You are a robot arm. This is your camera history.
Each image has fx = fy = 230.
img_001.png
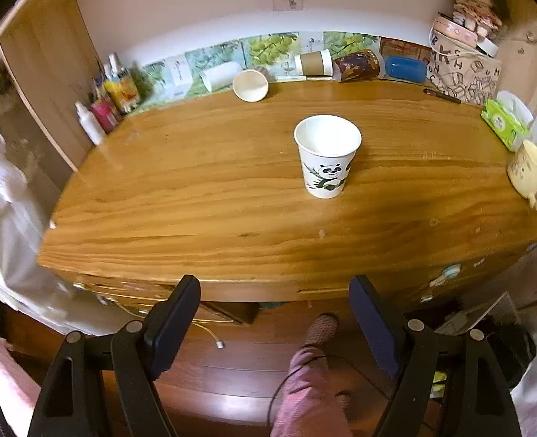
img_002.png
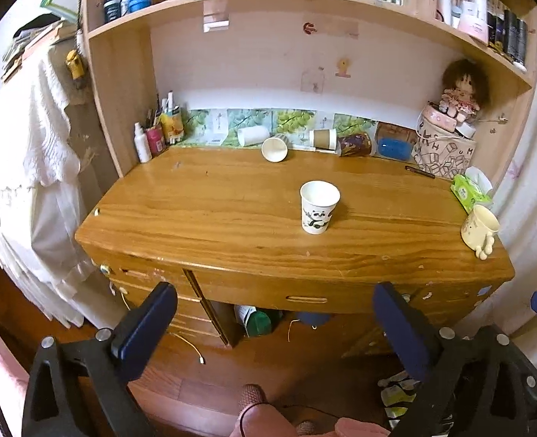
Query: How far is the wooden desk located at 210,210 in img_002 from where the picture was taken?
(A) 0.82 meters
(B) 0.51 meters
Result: (B) 0.51 meters
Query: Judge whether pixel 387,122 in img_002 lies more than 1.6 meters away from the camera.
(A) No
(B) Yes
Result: (A) No
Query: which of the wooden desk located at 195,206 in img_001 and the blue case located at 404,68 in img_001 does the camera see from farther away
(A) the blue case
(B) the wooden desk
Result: (A) the blue case
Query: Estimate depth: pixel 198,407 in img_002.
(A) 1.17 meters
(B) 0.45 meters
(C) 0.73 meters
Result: (C) 0.73 meters
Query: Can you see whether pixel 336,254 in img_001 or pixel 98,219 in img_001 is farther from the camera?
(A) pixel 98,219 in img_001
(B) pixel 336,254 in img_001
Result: (A) pixel 98,219 in img_001
